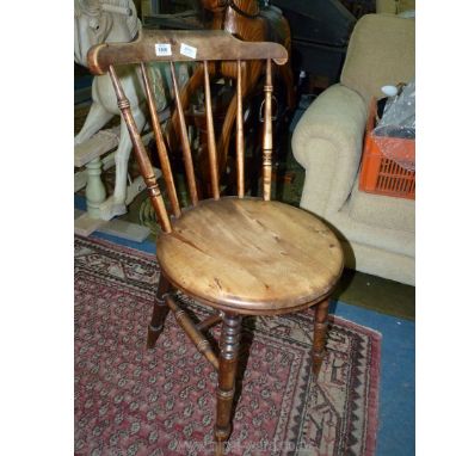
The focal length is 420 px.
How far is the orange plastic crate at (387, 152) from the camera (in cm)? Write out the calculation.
Edges: (387, 98), (375, 194)
Physical span ≈ 37.4 cm
Span in the image = √((387 - 375)² + (194 - 98)²) = 97 px
Depth = focal length · physical span / span in the image = 420 · 37.4 / 97 = 161.9 cm
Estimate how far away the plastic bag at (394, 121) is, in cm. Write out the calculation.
Edges: (411, 81), (411, 171)
Physical span ≈ 33.0 cm
Span in the image = 171 - 81 = 90 px
Depth = focal length · physical span / span in the image = 420 · 33.0 / 90 = 154.0 cm
